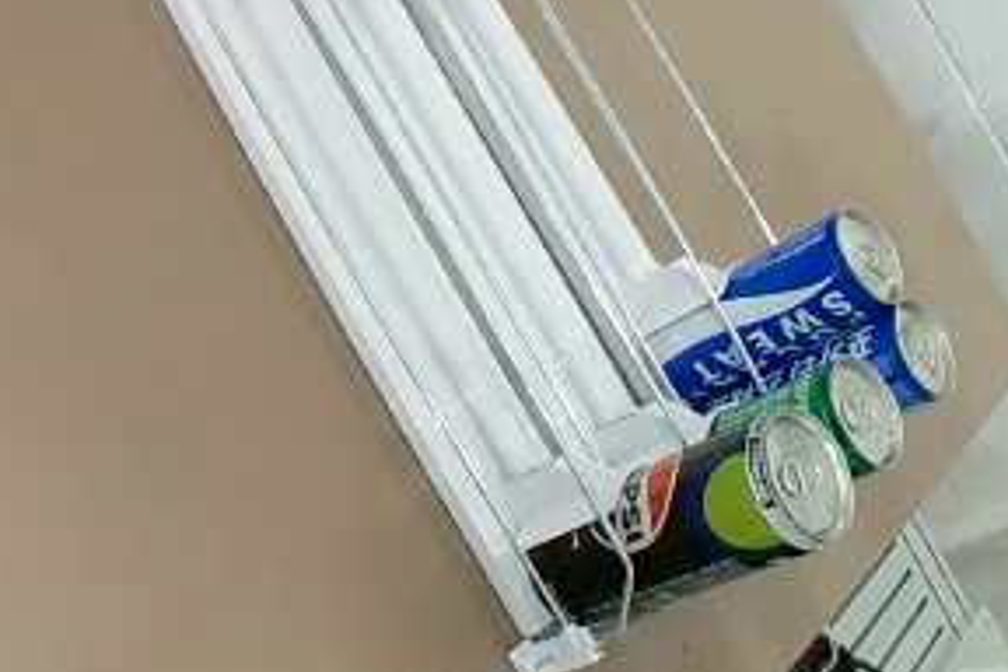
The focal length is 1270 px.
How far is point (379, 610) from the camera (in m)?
0.48
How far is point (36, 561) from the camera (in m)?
0.39
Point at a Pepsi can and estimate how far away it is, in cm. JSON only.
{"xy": [827, 278], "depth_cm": 57.8}
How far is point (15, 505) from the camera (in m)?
0.39
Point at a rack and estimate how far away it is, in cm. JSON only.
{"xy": [502, 295], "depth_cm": 59.5}
